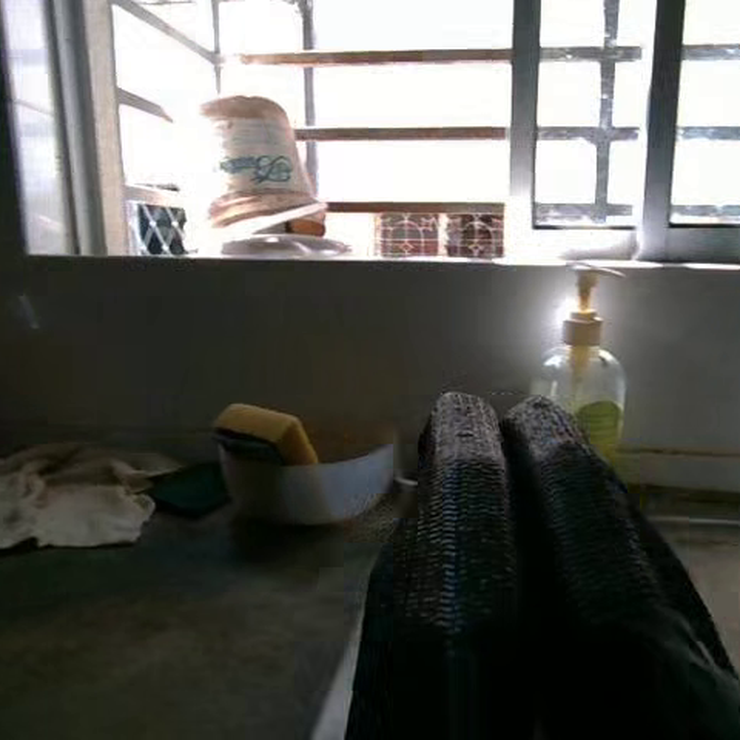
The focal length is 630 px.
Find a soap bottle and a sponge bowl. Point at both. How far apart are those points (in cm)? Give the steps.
Soap bottle: pixel (580, 387), depth ≈ 46.1 cm
Sponge bowl: pixel (304, 472), depth ≈ 43.6 cm
Offset in the image plane ≈ 20.6 cm
Depth offset = 46.1 − 43.6 = 2.5 cm
Straight-line distance = √(offset in the image plane² + depth offset²) = √(20.6² + 2.5²) = 20.8 cm
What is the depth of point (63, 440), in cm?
58.7
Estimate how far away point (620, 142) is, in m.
0.587
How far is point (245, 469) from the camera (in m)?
0.447
